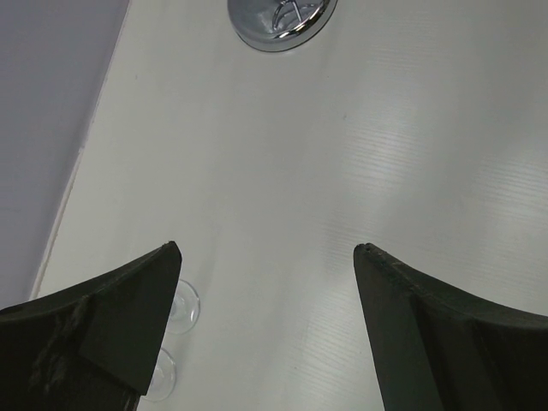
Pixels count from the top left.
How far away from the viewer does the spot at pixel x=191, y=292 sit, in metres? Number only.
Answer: 0.429
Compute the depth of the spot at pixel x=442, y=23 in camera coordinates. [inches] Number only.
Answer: 14.7
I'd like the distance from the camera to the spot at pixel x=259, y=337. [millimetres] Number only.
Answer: 396
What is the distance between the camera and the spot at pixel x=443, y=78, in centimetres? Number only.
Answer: 36.6
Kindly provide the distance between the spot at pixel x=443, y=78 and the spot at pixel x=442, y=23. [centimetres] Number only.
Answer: 6.5
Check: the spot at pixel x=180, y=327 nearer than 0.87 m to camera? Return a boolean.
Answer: true
